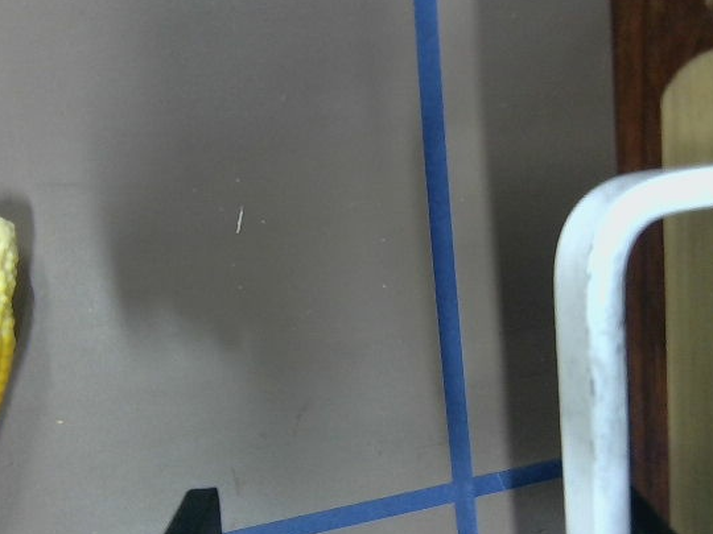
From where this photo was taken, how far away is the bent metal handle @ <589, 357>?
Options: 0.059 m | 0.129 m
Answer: 0.129 m
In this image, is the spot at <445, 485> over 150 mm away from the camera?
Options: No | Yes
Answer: Yes
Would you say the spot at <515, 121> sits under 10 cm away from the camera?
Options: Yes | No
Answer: No
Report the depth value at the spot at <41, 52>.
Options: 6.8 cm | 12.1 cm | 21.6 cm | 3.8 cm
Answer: 21.6 cm
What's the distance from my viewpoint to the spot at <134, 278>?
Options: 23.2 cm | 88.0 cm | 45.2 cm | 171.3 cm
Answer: 23.2 cm
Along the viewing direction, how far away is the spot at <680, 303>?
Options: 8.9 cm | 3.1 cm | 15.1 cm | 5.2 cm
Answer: 15.1 cm
